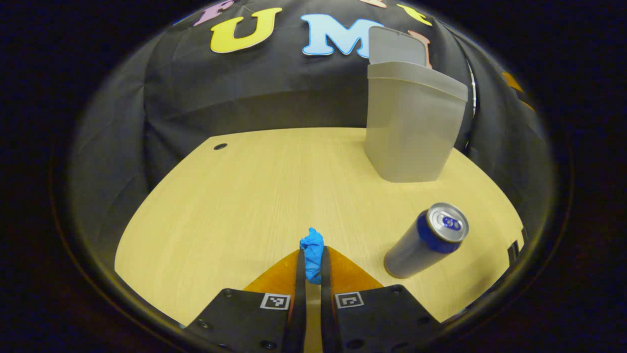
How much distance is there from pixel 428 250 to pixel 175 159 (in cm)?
123.3

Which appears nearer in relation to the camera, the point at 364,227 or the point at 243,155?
the point at 364,227

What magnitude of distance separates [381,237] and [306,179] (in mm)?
216

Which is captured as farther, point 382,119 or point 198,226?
point 382,119

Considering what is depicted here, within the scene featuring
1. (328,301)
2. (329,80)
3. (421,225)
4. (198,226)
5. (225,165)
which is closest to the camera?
(328,301)

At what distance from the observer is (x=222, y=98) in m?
0.58

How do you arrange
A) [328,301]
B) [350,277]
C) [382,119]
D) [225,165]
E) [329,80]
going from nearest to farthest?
[328,301]
[350,277]
[382,119]
[225,165]
[329,80]

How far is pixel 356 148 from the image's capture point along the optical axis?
50.5 centimetres

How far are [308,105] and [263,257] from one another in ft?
2.14

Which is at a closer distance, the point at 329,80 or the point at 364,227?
the point at 364,227

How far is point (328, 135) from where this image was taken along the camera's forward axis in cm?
61.5

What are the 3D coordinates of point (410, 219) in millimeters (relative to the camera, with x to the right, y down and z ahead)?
(184, 89, 253)

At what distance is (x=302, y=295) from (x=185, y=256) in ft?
0.83

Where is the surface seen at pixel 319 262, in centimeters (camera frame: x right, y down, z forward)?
(0.5, 8.1, 11.6)

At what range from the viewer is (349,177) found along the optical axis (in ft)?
1.22

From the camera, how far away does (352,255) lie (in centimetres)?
20.2

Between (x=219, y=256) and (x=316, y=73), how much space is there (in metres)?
0.73

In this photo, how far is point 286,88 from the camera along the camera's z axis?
22.71 inches

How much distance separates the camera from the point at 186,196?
12.19 inches

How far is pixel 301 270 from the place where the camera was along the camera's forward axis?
0.10 meters

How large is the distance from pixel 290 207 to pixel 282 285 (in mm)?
216

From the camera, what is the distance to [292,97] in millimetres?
607

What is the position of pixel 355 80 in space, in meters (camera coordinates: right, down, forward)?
(0.177, -0.459, 0.543)
